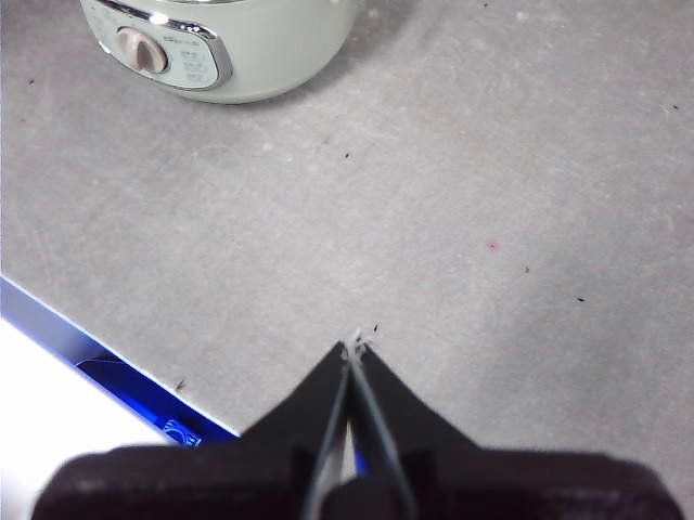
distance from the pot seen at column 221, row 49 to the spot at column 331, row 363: 33 cm
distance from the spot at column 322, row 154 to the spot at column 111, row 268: 21 cm
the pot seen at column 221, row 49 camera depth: 37 cm
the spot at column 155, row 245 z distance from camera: 42 cm
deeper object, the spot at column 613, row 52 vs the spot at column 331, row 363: the spot at column 613, row 52
